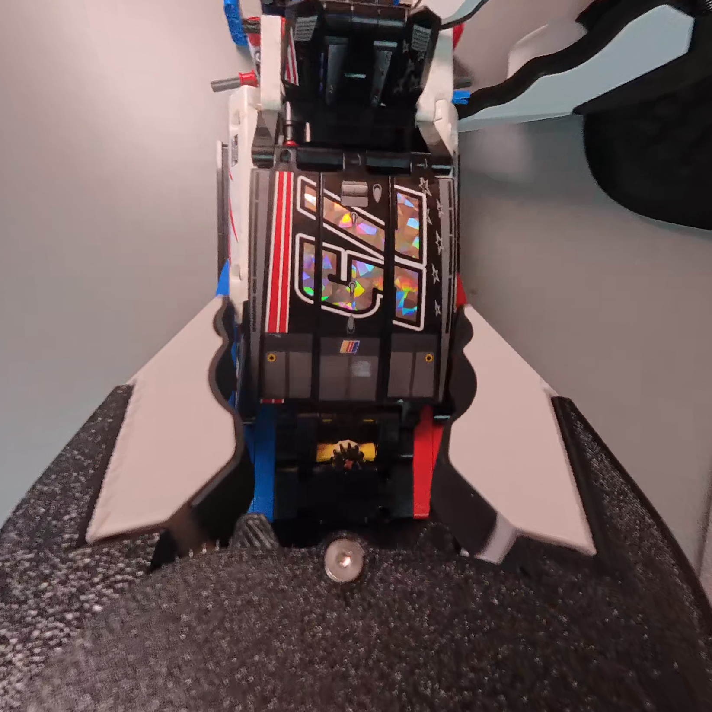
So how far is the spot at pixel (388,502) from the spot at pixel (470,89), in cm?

22.3 cm

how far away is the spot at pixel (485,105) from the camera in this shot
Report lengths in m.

0.156 m

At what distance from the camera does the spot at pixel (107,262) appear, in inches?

6.8 in

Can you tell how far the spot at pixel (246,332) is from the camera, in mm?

127 mm

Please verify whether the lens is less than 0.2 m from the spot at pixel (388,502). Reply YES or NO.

YES

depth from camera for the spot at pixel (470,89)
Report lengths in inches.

7.6 in

